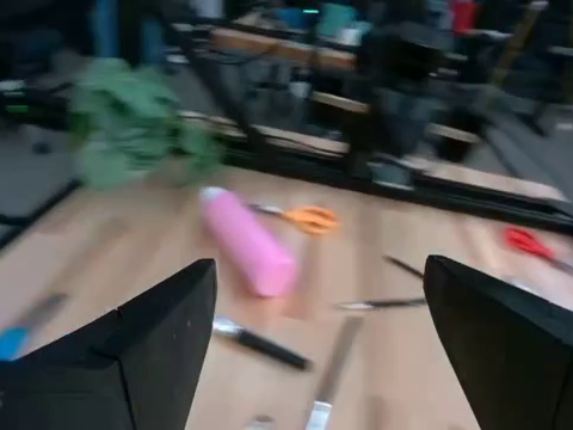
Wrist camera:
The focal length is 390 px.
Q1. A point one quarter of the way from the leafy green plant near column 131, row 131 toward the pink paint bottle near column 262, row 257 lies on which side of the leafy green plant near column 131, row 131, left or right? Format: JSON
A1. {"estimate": "right"}

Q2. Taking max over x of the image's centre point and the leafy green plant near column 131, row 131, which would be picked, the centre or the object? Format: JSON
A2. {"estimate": "the centre"}

